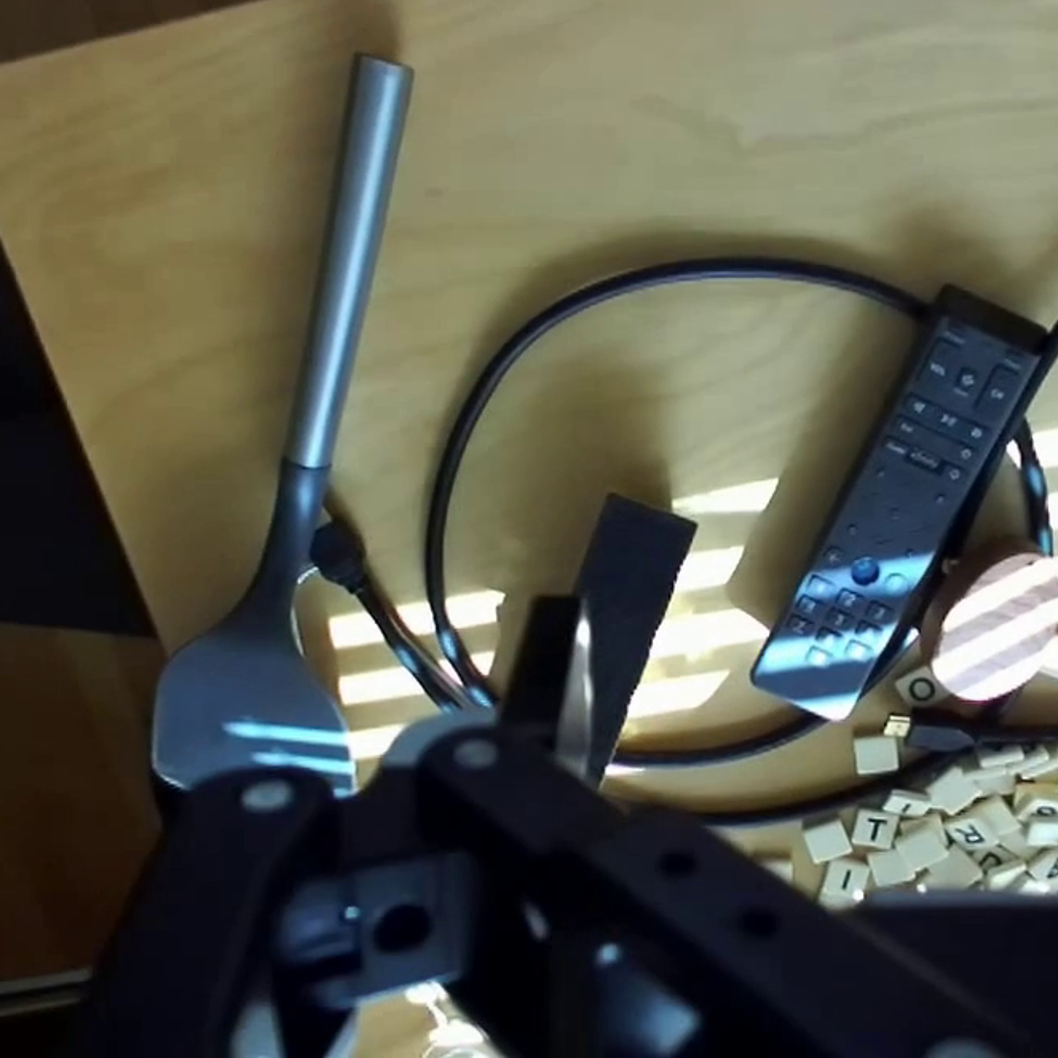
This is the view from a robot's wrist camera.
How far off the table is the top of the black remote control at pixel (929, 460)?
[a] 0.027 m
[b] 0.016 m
a
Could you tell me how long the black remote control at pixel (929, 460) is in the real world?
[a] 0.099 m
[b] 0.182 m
b
